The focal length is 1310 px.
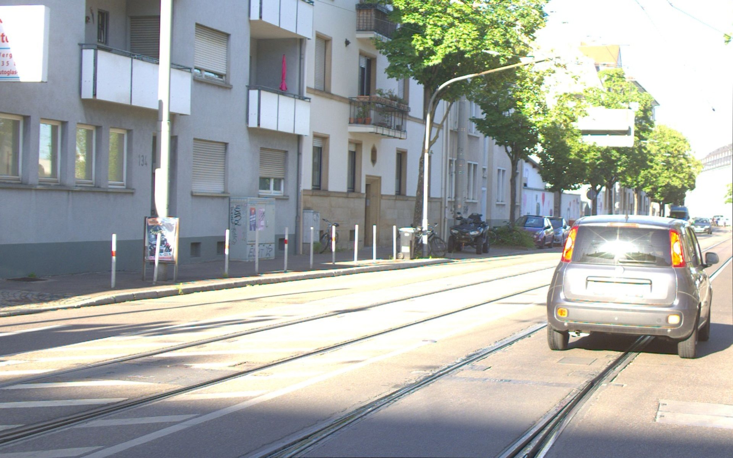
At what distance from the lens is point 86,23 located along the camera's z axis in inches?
1034

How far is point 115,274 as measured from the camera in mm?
25819

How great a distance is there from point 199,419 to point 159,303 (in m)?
12.1

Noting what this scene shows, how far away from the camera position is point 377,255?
3929 cm

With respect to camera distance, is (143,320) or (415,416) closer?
(415,416)

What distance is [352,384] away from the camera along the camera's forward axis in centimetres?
1133

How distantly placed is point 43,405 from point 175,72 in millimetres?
16785

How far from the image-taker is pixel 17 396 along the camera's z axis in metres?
10.1

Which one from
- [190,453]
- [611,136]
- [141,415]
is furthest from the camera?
[611,136]

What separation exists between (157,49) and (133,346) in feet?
59.8

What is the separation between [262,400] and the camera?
10.2 meters

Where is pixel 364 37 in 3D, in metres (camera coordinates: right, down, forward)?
(0.00, -6.13, 43.26)

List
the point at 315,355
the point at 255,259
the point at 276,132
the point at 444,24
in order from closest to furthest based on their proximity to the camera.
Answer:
the point at 315,355 → the point at 255,259 → the point at 276,132 → the point at 444,24

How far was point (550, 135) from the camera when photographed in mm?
56465

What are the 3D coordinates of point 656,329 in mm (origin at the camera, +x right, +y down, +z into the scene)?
(2953, 1053, 13232)

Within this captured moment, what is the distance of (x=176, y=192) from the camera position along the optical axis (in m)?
25.8

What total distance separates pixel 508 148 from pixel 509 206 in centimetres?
299

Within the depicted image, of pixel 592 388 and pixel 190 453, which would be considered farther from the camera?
pixel 592 388

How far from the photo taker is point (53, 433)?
859 centimetres

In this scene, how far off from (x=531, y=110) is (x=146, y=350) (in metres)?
45.5

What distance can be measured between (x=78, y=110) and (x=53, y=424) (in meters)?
17.9

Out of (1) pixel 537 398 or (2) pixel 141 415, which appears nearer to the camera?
(2) pixel 141 415

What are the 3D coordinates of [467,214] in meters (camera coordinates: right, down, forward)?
(4.00, -0.38, 50.76)
